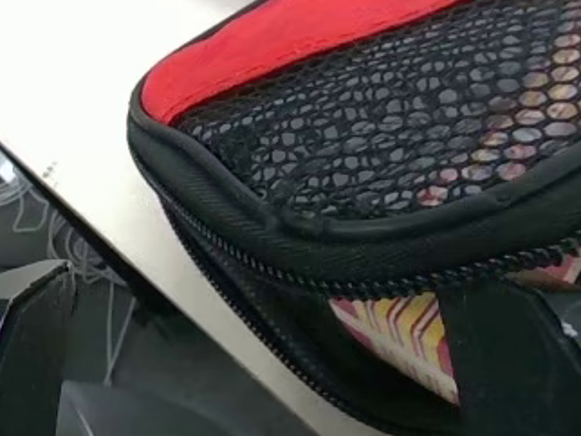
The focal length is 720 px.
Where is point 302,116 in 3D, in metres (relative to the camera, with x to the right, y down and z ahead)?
(0.002, -0.019, 0.133)

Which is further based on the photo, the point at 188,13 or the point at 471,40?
the point at 188,13

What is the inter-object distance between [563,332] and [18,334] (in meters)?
0.06

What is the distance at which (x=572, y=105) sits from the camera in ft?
0.36

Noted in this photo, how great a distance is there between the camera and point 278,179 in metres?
0.12

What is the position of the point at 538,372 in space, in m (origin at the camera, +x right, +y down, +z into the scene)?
(0.026, 0.016, 0.081)

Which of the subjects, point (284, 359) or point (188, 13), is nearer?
point (284, 359)

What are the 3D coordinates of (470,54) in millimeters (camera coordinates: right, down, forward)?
(31, -29, 131)

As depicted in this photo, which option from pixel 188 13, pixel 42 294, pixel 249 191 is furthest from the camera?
pixel 188 13

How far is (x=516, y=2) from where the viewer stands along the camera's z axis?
0.461 feet

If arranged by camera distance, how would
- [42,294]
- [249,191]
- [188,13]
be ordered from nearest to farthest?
[42,294] < [249,191] < [188,13]

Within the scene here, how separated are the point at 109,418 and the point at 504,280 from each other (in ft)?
1.30

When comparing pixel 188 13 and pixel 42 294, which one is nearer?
pixel 42 294

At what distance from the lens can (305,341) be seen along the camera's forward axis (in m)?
0.15

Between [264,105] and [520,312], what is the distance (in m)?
0.07

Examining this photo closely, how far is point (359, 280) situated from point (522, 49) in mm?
53

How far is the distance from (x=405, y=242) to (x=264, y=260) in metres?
0.03

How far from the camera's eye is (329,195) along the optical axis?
0.11 m

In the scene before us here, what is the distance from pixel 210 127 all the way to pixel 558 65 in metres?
0.06

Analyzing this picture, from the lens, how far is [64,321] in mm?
102

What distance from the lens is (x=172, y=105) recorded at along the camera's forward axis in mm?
150

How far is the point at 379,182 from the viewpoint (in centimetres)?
11.1

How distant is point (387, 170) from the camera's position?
4.45 inches
